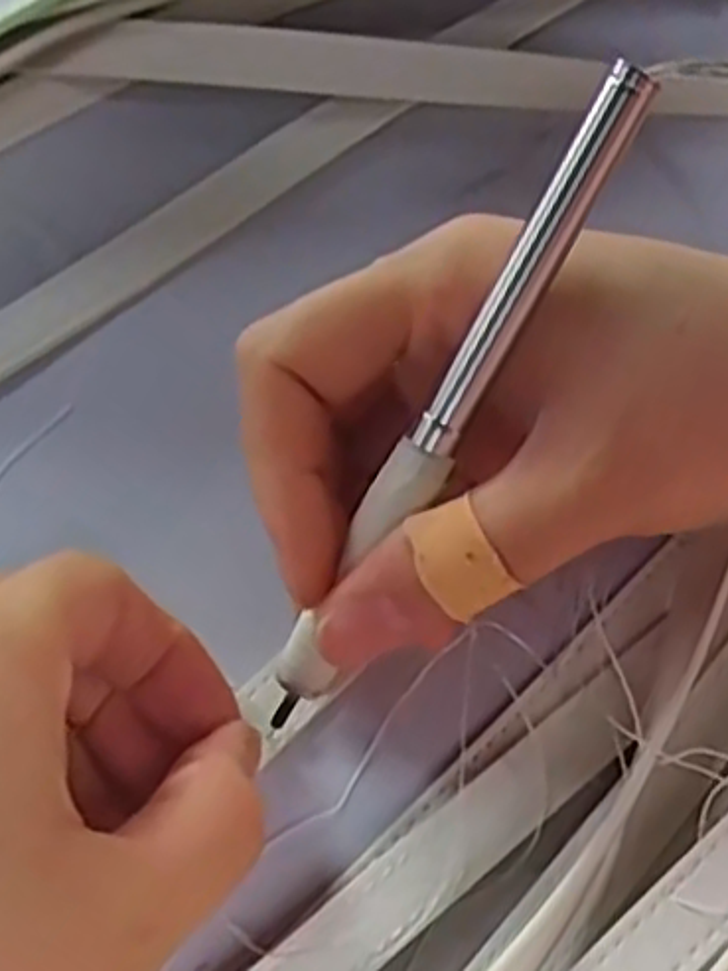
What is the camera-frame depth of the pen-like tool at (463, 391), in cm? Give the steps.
Edge pixels: (639, 65), (269, 735)
Physical size parallel to the image plane ≈ 13.4 cm
Size in the image = sqrt((639 - 269)^2 + (735 - 65)^2) = 765 px
Focal length ≈ 1110 px
Distance = focal length * physical size / size in the image = 1110 * 13.4 / 765 = 19.4 cm
